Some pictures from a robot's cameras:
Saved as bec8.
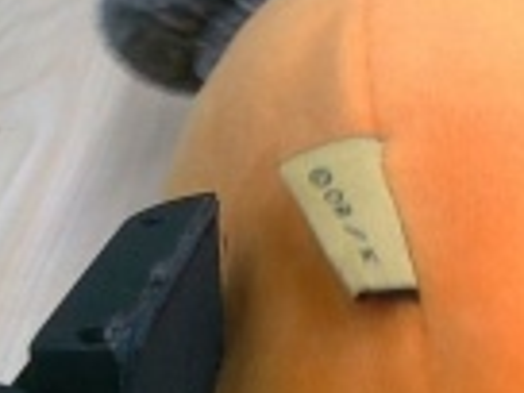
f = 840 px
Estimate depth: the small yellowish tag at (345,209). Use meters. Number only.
0.09
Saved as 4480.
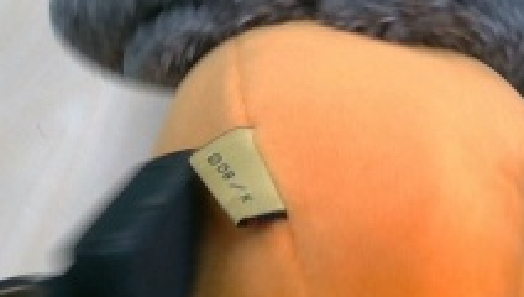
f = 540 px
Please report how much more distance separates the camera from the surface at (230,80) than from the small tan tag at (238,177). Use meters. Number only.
0.02
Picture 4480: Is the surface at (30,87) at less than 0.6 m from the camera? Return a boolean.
True
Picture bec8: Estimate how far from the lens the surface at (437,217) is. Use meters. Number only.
0.08
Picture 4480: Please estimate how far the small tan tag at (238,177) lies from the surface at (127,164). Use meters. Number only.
0.15
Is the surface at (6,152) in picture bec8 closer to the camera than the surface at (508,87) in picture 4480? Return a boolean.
False
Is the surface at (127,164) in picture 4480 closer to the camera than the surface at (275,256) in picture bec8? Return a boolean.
False
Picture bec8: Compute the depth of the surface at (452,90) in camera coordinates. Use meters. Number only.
0.09
